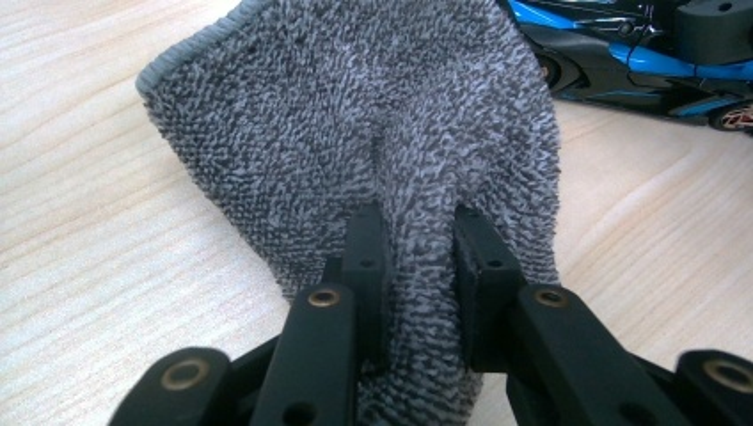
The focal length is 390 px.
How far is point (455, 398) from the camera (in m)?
0.076
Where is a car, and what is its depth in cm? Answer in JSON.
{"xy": [647, 57], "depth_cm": 13.5}
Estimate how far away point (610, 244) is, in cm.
13.9
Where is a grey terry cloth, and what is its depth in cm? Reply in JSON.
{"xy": [332, 105], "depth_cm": 9.4}
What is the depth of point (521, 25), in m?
0.132
